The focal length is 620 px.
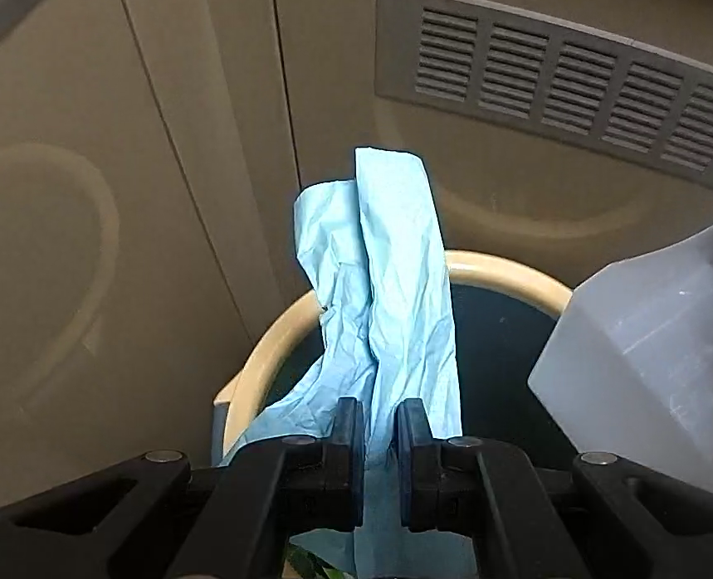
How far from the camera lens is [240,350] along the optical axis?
585mm

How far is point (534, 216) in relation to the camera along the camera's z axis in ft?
1.394

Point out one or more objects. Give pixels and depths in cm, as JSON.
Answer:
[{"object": "bin", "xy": [505, 274], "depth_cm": 44.7}, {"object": "blue glove", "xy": [388, 290], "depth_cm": 17.1}]

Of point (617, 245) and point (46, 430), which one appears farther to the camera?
point (617, 245)

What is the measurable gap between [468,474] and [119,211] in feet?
0.943

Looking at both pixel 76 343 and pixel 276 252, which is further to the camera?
pixel 276 252

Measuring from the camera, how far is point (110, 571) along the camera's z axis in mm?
64

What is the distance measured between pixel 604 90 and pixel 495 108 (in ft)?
0.224

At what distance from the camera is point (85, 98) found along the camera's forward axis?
0.272 metres

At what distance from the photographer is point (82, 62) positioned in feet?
0.855

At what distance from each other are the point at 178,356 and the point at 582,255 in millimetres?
314

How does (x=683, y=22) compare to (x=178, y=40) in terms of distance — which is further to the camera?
(x=178, y=40)

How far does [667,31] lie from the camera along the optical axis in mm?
263

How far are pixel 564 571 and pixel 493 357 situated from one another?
46.8cm

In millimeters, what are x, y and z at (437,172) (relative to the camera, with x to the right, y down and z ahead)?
(56, -81, 421)

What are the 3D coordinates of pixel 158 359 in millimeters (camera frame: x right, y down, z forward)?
(-142, 51, 426)

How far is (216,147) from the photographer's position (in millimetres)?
428

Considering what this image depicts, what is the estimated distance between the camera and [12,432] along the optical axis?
10.90 inches
